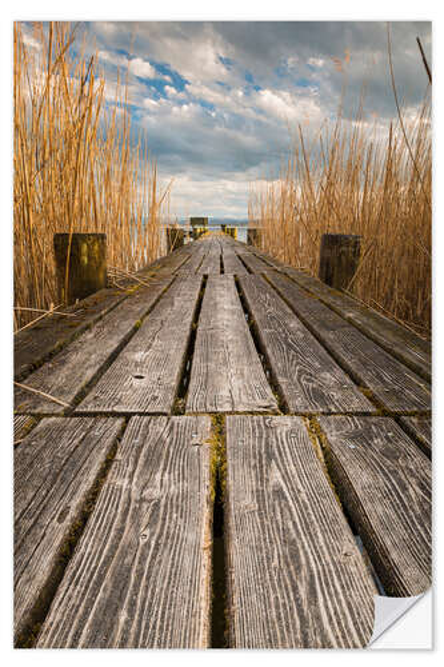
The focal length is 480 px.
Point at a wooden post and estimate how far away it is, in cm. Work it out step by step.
Position in the image: (80, 264)
Opposite edges: (74, 302), (84, 234)
Size in the image = √((84 - 74)² + (302 - 234)²) = 69 px
Actual size ≈ 26.5 cm
Depth = focal length · actual size / size in the image = 480 · 26.5 / 69 = 184.3 cm
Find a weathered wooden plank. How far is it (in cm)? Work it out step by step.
Position in the image: (144, 547)
Opposite edges: (112, 646), (187, 416)
Size in the image = √((187 - 112)² + (646 - 416)²) = 242 px
Actual size ≈ 32.8 cm
Depth = focal length · actual size / size in the image = 480 · 32.8 / 242 = 65.1 cm
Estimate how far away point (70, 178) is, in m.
1.618
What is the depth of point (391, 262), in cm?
198.7
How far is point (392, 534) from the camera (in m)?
0.684
